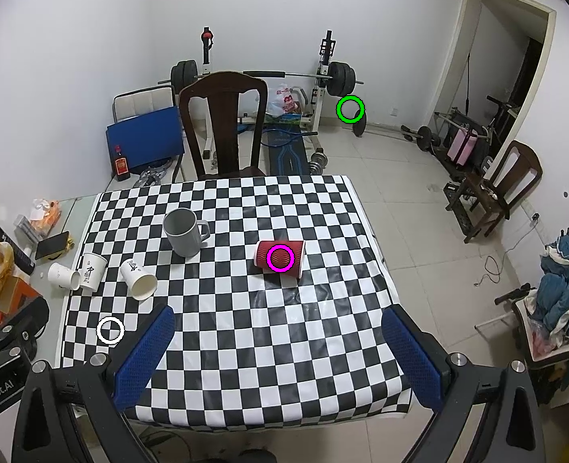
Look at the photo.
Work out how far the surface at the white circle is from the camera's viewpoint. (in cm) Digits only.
43.5
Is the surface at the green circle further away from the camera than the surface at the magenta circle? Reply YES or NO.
YES.
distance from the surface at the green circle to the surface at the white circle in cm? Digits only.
268.1
